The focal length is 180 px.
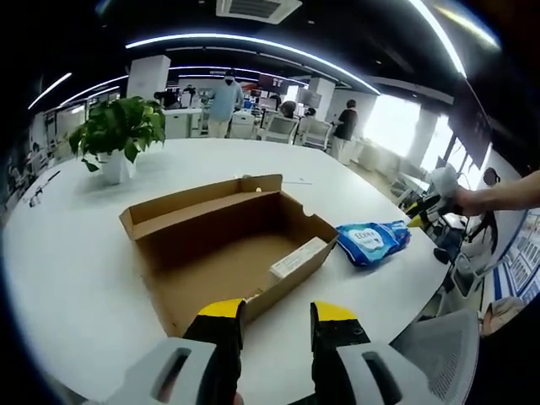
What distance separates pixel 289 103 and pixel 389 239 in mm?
2285

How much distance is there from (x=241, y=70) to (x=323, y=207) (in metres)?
6.180

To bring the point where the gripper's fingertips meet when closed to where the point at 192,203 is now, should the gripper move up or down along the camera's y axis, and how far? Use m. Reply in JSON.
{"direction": "up", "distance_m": 0.086}

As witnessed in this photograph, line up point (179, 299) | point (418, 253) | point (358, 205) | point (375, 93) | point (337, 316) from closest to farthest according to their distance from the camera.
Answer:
point (337, 316) → point (179, 299) → point (418, 253) → point (358, 205) → point (375, 93)

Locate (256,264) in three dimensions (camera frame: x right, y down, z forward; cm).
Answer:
(-3.8, 8.1, 31.1)

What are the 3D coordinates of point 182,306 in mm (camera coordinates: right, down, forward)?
(-141, 129, 213)

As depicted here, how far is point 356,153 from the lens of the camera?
3815 millimetres

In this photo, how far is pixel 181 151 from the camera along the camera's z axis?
2.310ft

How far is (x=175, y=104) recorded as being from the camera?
3590 mm

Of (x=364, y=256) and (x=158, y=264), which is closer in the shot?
(x=158, y=264)

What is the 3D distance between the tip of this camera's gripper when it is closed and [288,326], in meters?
0.156

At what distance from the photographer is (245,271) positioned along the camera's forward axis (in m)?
0.294

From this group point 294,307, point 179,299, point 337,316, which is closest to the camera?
point 337,316

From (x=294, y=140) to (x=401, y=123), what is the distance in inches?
114.06

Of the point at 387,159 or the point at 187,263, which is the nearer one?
the point at 187,263

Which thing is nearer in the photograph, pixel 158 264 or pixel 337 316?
pixel 337 316

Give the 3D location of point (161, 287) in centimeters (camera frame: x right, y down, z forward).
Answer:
(-18.6, 10.9, 22.5)

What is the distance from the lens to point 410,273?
371 millimetres

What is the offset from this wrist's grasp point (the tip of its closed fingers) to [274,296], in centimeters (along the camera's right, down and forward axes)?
(-0.2, 5.9, 11.0)

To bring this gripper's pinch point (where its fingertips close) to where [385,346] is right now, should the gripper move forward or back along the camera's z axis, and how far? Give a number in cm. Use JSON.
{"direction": "back", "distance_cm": 7.4}

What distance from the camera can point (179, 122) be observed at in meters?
2.280

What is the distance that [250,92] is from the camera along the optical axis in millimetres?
4744

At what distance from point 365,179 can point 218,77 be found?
17.731 feet

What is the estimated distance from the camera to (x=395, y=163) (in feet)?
11.262

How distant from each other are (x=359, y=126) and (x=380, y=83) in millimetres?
1543

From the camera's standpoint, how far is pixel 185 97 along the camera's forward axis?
3.502 m

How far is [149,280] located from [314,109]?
3447 millimetres
